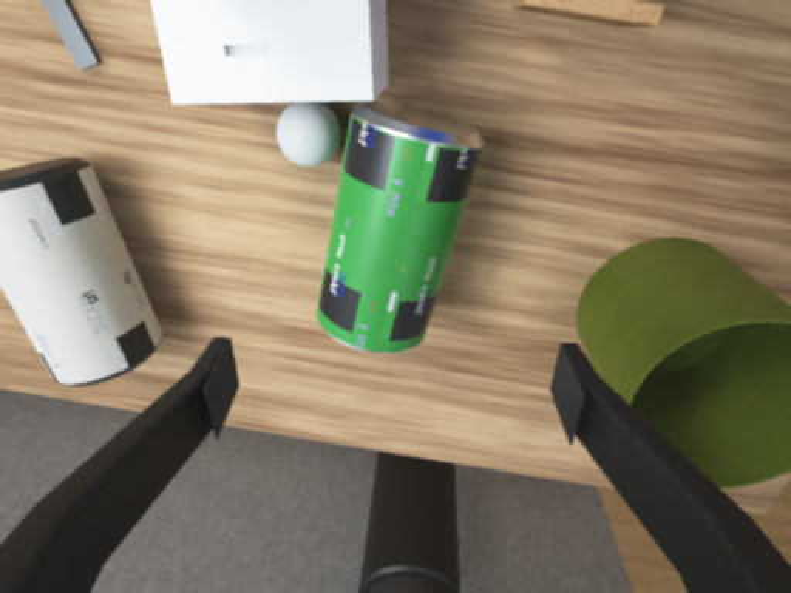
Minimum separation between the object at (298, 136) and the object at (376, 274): 0.008 m
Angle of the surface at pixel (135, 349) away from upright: 25 degrees
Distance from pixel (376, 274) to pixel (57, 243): 0.168 m
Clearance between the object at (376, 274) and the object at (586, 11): 0.056 m
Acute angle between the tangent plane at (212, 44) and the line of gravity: 90 degrees
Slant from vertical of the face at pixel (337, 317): 56 degrees
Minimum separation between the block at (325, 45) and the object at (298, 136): 0.006 m
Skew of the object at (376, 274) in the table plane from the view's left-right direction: 77 degrees
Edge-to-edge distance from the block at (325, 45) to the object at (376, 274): 0.005 m
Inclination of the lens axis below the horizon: 62 degrees
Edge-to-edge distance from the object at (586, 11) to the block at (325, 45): 0.062 m
